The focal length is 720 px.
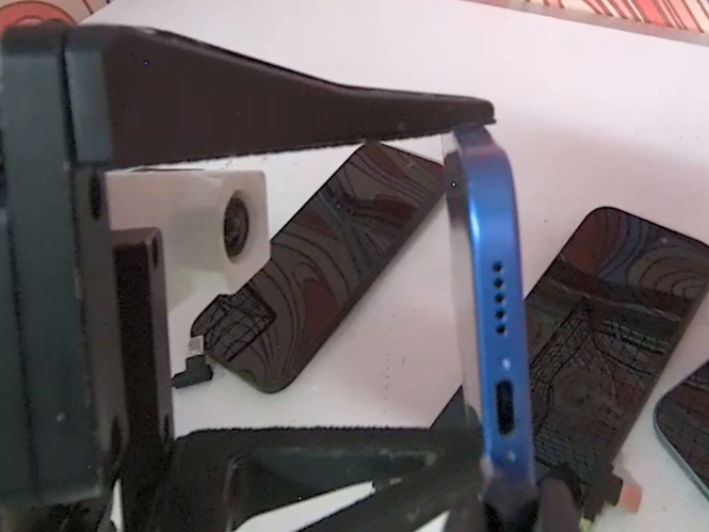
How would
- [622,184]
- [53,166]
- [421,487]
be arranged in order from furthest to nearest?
[622,184] > [421,487] > [53,166]

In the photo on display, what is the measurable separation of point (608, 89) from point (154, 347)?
0.344 metres

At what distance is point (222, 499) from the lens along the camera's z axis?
18.2 centimetres

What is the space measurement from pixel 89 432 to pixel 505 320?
0.239 ft

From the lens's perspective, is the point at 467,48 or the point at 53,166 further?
the point at 467,48

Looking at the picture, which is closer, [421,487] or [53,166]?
[53,166]

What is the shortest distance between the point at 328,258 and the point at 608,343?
0.160 metres

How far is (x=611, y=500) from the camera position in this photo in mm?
280

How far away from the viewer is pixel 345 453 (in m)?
0.190

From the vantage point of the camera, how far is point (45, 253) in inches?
4.98

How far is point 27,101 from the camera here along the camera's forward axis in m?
0.121

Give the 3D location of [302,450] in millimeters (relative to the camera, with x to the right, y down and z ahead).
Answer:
(-10, 40, 194)

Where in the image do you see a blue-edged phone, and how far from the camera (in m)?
(488, 244), 0.097 m

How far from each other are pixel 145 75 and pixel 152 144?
0.42 inches

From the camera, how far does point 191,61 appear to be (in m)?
0.125

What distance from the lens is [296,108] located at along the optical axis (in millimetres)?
134

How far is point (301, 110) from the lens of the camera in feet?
0.442

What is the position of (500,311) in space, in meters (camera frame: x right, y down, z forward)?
(0.020, 0.006, 0.098)
